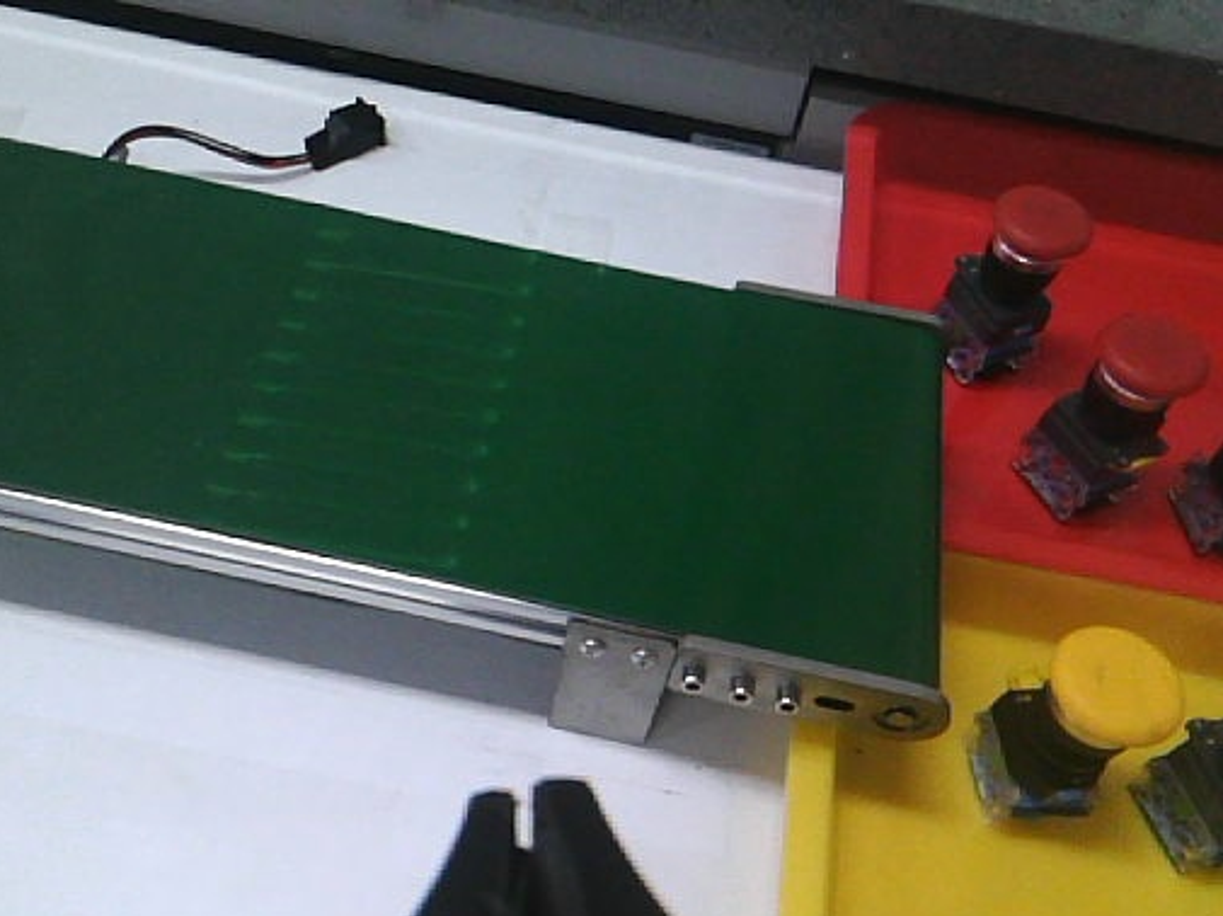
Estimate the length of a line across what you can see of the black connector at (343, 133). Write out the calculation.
Actual size: about 3.9 cm
Edge pixels: (306, 150), (382, 117)
Apparent size = sqrt((382 - 306)^2 + (150 - 117)^2) = 83 px
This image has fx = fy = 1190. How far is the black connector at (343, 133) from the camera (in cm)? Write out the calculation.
Depth = focal length * actual size / apparent size = 1190 * 3.9 / 83 = 55.9 cm
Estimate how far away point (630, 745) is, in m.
0.41
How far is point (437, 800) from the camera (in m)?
0.39
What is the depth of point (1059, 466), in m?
0.46
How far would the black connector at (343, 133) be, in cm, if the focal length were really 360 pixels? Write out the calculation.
Depth = focal length * actual size / apparent size = 360 * 3.9 / 83 = 16.9 cm
